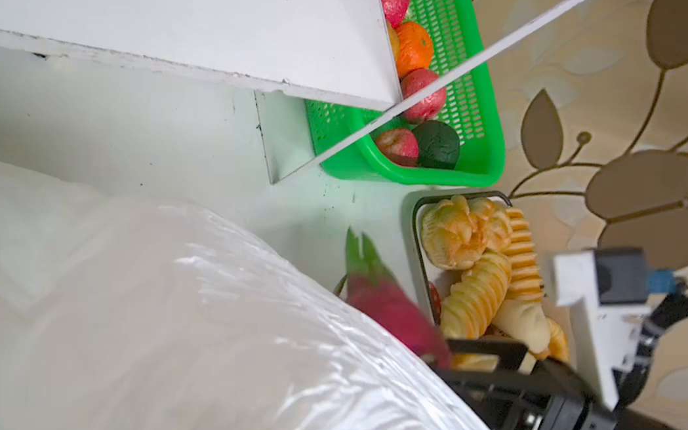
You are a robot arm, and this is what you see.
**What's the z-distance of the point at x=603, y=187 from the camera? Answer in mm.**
706

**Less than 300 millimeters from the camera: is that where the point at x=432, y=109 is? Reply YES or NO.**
NO

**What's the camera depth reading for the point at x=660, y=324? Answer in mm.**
295

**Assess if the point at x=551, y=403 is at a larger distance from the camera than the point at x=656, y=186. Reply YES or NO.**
NO

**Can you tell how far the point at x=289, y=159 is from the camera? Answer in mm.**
478

